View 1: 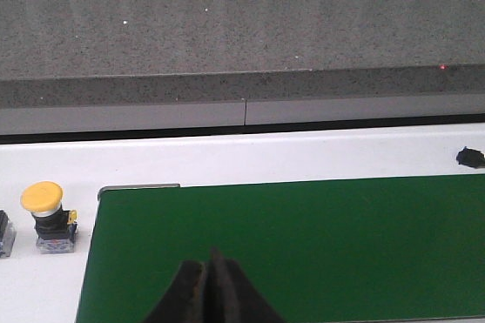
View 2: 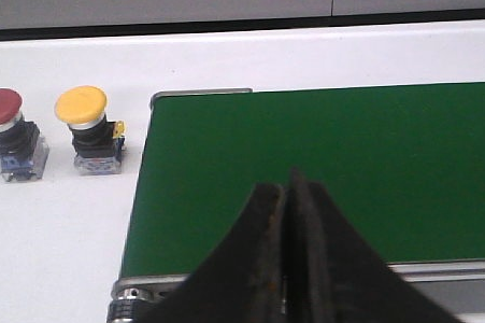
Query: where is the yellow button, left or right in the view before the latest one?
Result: left
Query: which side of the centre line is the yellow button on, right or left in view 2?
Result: left
